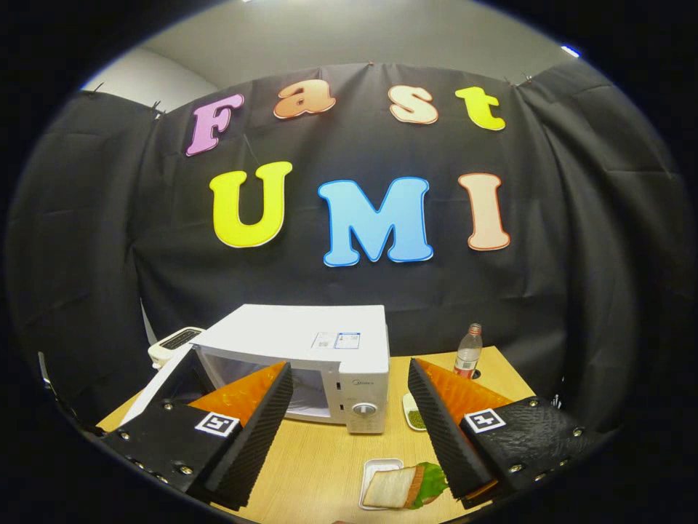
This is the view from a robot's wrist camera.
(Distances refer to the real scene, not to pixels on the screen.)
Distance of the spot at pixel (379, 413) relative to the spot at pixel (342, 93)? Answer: Roughly 107.8 cm
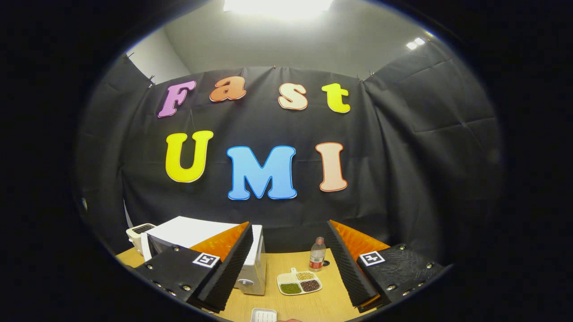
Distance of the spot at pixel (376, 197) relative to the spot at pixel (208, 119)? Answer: Roughly 111.3 cm
